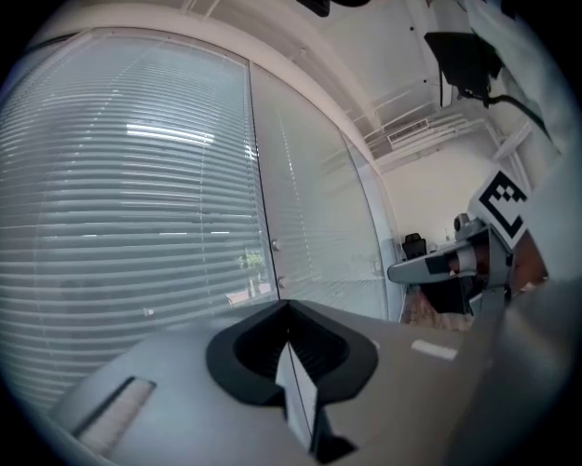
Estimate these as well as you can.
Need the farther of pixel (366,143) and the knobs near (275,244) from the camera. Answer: Pixel (366,143) is the more distant one.
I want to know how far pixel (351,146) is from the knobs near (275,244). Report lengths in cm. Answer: Close to 131.1 cm.
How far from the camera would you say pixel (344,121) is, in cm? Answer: I'd estimate 130.3 cm.
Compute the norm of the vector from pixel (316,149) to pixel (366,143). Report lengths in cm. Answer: Best guess: 222.2 cm.
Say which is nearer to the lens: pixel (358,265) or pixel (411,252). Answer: Going with pixel (358,265).
